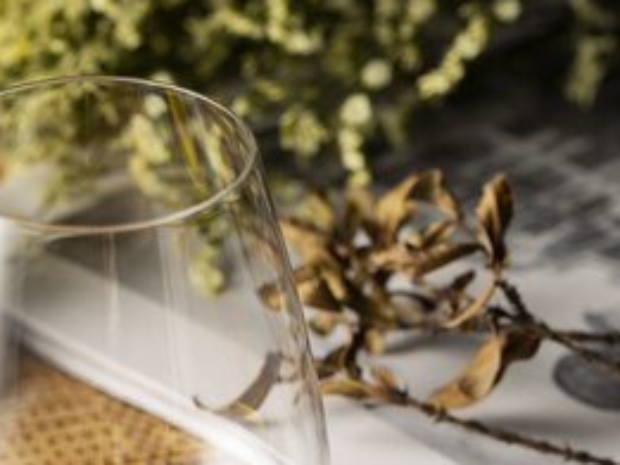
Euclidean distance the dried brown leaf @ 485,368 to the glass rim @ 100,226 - 16.2 cm
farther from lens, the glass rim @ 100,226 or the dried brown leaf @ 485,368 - the dried brown leaf
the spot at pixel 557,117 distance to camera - 94.1 cm
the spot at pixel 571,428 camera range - 76.0 cm
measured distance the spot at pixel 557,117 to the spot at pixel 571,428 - 20.0 cm
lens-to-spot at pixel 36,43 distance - 87.3 cm
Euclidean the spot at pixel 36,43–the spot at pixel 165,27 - 3.7 cm
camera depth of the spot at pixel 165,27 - 88.8 cm
